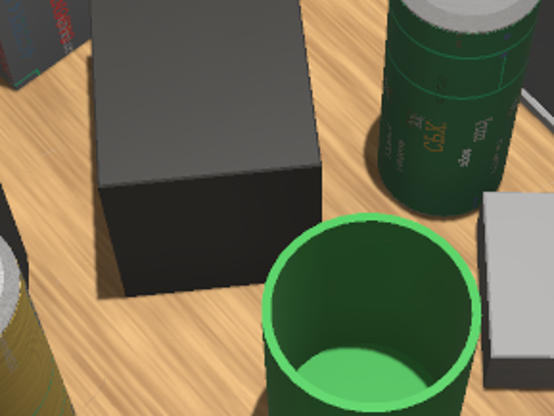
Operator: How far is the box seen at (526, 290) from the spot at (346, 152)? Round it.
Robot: Approximately 4 in
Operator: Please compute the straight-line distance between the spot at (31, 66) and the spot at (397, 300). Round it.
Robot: Approximately 8 in
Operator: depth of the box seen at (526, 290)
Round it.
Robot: Approximately 21 in
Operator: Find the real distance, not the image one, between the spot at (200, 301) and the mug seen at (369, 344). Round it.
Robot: Approximately 3 in
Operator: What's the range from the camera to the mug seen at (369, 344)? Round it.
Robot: Approximately 22 in
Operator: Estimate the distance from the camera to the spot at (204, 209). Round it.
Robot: Approximately 21 in
